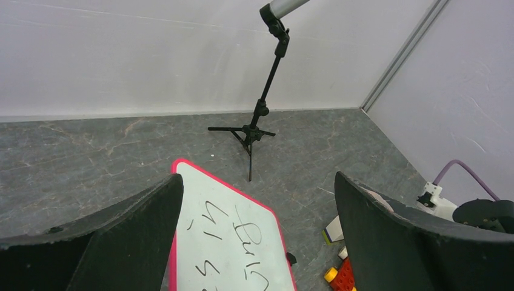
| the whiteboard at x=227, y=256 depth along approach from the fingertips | 2.6 cm. |
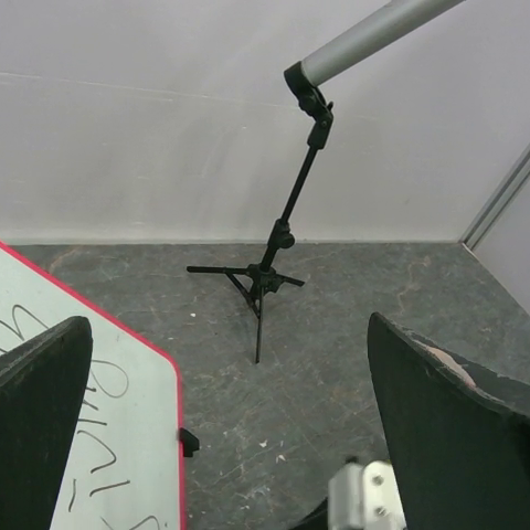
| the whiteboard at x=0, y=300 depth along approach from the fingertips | 14.8 cm. |
